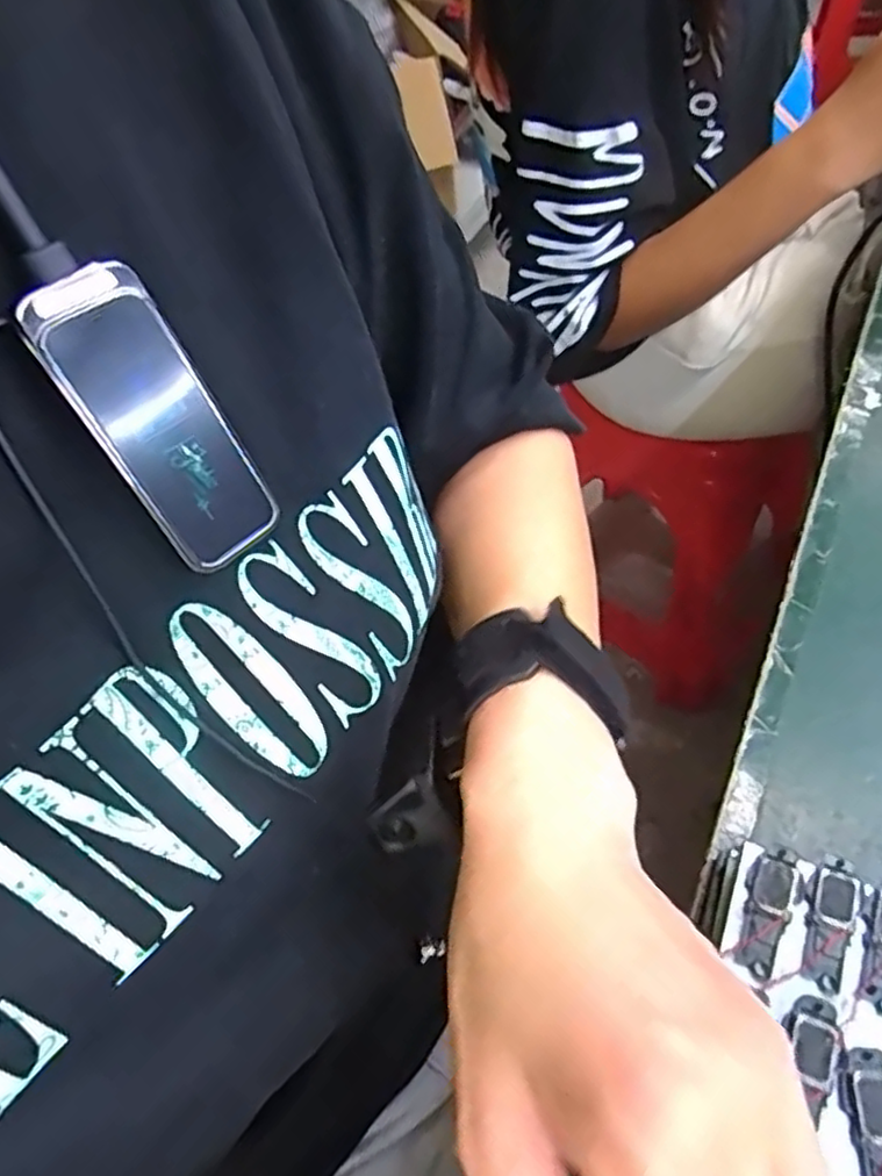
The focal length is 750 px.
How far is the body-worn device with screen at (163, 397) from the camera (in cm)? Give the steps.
Edges: (60, 276), (242, 551)
Actual size ≈ 7.2 cm
Apparent size = sqrt((242 - 60)^2 + (551 - 276)^2) = 330 px
Distance = focal length * actual size / apparent size = 750 * 7.2 / 330 = 16.4 cm
